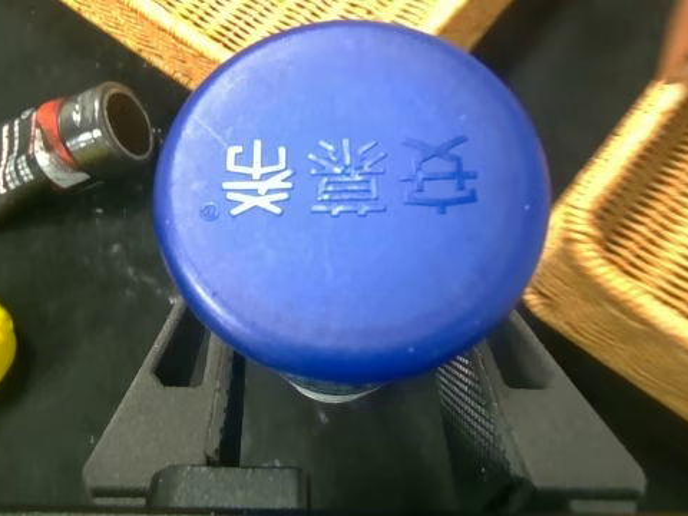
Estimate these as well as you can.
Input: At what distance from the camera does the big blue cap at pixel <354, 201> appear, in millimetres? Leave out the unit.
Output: 69
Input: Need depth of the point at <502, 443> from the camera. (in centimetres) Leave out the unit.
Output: 7.6
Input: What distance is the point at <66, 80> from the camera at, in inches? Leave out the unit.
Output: 11.8
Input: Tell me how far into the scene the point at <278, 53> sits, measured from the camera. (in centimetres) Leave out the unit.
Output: 7.6
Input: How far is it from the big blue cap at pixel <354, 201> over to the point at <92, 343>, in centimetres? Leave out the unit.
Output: 23.2
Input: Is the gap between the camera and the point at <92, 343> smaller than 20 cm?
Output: no
